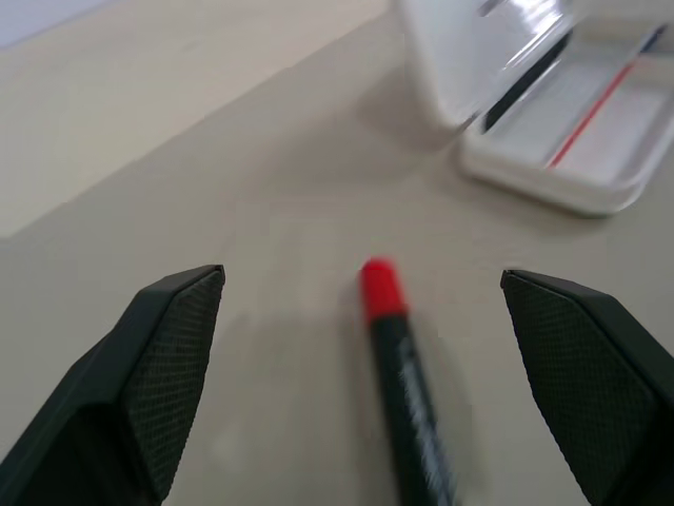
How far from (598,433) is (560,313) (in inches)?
0.83

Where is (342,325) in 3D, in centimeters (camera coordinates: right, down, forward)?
(0.2, 2.7, 15.9)

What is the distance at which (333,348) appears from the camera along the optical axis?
0.501ft

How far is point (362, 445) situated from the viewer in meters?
0.129

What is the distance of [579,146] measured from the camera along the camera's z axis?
20.6cm

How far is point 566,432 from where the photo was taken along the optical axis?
76 mm

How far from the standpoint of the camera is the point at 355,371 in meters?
0.146

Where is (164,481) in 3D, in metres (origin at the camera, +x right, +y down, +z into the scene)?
(-0.028, 0.038, 0.068)

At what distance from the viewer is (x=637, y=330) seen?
0.218 feet

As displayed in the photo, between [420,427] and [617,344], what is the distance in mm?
70

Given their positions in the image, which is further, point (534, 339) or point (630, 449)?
point (534, 339)

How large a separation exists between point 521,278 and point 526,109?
0.175 meters

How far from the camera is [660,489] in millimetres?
58

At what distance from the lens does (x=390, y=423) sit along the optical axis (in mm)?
125

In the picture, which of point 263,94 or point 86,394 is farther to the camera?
point 263,94

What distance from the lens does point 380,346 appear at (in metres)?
0.142

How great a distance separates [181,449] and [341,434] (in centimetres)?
6.8

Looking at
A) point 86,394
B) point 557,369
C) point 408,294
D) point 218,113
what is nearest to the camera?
point 86,394

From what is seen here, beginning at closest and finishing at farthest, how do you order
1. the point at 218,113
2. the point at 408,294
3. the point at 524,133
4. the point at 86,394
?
the point at 86,394 → the point at 408,294 → the point at 524,133 → the point at 218,113

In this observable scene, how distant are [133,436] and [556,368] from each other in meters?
0.075

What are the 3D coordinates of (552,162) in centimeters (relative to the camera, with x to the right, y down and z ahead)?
(10.5, -4.5, 20.0)

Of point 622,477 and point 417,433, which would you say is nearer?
point 622,477

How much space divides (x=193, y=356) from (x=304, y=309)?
87 millimetres
